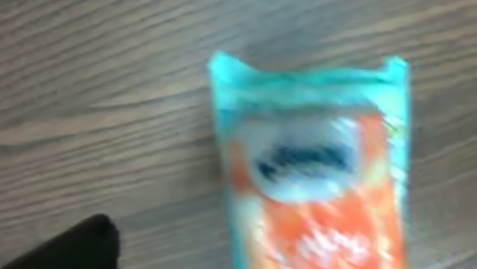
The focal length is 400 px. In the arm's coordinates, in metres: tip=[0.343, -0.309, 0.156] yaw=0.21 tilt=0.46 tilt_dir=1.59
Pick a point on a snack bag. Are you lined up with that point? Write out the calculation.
Snack bag: pixel (314, 124)
Going straight down, the gripper lands at: (287, 202)
Gap right in the image: about 0.008 m
Gap up in the image: about 0.025 m
Image right, in the arm's axes = (cos(yaw), sin(yaw)) = (cos(0.21), sin(0.21)) = (0.978, 0.208)
Image up, in the arm's axes = (-sin(yaw), cos(yaw)) = (-0.208, 0.978)
Move = gap right * image right + gap up * image up = 0.008 * (0.978, 0.208) + 0.025 * (-0.208, 0.978) = (0.003, 0.026) m
New position = tip + move = (0.343, -0.309) + (0.003, 0.026) = (0.346, -0.283) m
Distance to move = sqrt(0.003^2 + 0.026^2) = 0.026 m
Lined up (within 0.02 m)? 0.026 >= 0.02, so no
